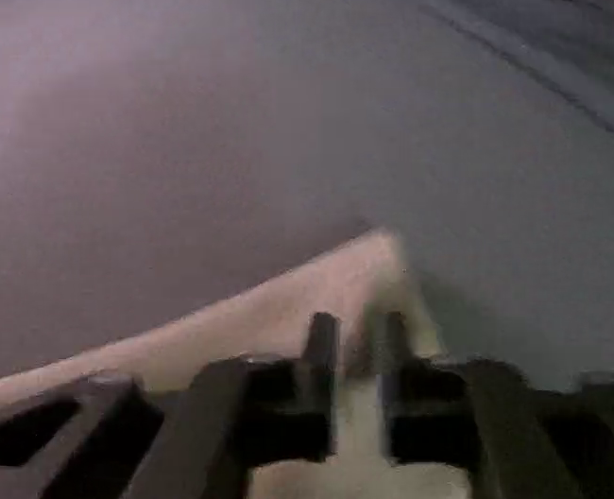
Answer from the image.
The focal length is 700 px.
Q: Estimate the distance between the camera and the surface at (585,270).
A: About 0.208 m.
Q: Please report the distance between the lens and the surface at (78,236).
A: About 0.276 m.
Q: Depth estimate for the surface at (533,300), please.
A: About 0.209 m.
